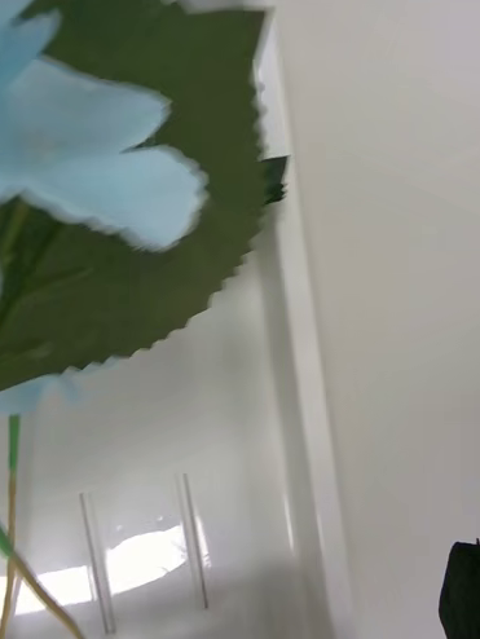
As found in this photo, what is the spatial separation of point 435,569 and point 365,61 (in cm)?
29.0

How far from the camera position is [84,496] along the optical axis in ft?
0.811

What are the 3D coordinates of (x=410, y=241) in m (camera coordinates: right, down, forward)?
(0.094, -0.044, 0.283)

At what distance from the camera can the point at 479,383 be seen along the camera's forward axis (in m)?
0.298

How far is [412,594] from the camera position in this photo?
299mm

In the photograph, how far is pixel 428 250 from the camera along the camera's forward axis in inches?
11.24

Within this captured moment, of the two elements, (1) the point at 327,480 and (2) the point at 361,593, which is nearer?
(1) the point at 327,480

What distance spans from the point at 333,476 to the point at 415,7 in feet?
0.828

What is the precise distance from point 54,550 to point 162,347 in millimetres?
112

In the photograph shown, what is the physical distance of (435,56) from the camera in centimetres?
27.8

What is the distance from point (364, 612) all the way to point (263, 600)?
0.213 ft

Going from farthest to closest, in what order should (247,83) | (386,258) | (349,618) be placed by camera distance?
(386,258) > (349,618) > (247,83)

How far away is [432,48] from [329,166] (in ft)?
0.294

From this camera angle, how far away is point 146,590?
0.257 meters

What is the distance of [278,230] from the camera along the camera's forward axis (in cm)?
22.8

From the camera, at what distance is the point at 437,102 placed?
280mm

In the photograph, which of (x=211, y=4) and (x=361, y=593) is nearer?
(x=211, y=4)

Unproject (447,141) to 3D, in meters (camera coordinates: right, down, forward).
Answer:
(0.115, -0.099, 0.283)

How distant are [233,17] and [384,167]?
11.3 centimetres

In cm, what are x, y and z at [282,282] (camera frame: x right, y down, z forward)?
(1.9, -1.7, 23.2)

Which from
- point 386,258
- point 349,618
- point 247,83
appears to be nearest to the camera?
point 247,83

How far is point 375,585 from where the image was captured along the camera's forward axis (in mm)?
294
